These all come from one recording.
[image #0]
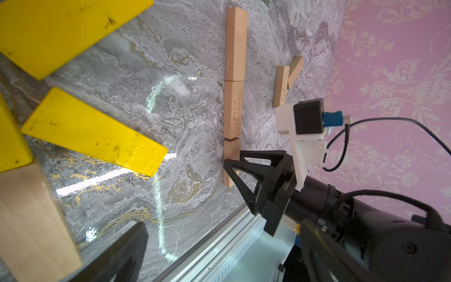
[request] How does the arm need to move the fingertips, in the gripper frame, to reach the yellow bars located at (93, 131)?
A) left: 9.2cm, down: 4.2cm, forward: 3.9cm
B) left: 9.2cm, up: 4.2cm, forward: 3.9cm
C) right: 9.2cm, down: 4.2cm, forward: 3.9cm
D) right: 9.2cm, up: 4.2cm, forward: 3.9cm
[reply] B
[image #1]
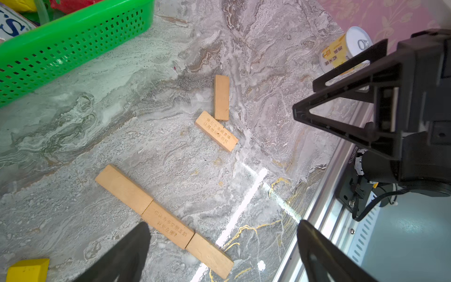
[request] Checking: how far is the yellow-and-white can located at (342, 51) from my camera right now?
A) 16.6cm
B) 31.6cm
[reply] B
